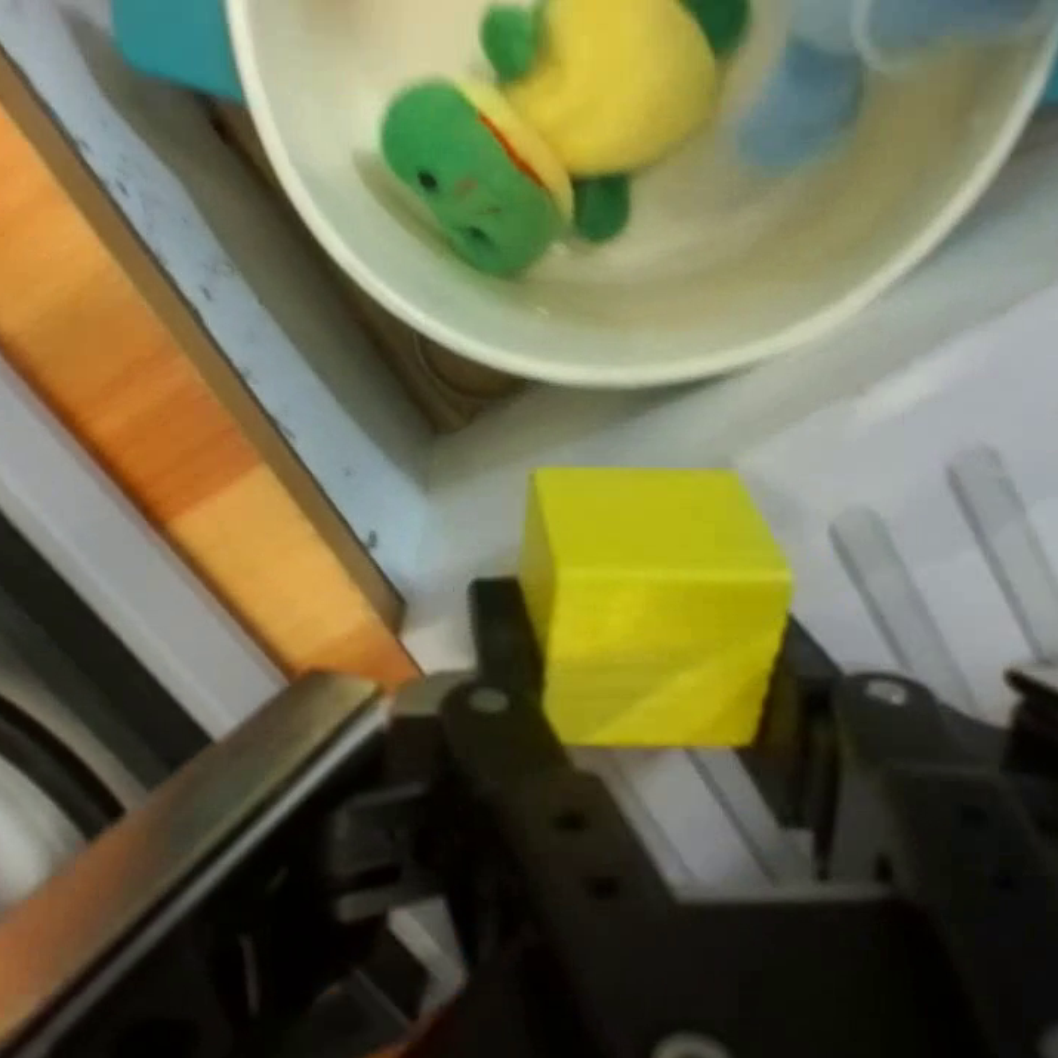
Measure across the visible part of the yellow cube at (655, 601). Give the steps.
Real size ≈ 3.9 cm
Edge pixels: (654, 748), (657, 468)
Size in pixels = √((657 − 654)² + (748 − 468)²) = 280 px
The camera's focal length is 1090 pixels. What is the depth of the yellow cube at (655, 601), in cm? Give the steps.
Depth = focal length × real size / size in pixels = 1090 × 3.9 / 280 = 15.2 cm
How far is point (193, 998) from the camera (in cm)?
8.5
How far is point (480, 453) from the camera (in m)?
0.22
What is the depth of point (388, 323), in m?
0.24
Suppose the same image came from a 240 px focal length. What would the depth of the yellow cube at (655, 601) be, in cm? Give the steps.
Depth = focal length × real size / size in pixels = 240 × 3.9 / 280 = 3.3 cm
